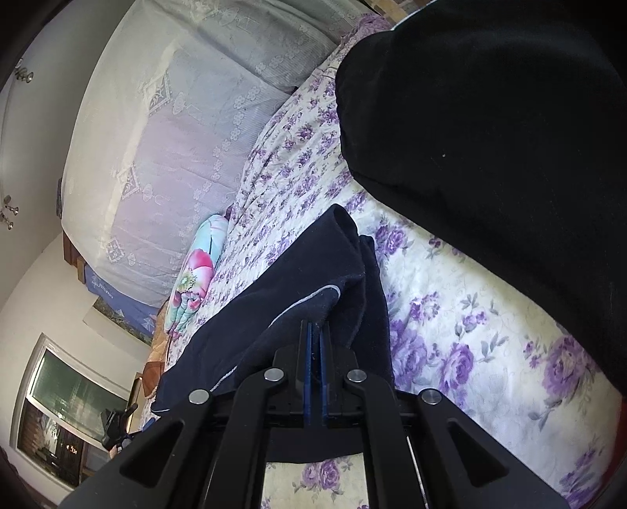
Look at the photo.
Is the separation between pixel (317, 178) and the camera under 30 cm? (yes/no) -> no
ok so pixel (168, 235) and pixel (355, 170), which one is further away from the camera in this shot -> pixel (168, 235)
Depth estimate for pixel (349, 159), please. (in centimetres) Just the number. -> 30.2
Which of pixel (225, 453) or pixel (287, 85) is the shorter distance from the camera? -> pixel (225, 453)
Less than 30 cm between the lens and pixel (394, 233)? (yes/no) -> yes
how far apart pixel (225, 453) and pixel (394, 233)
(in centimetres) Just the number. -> 17.7
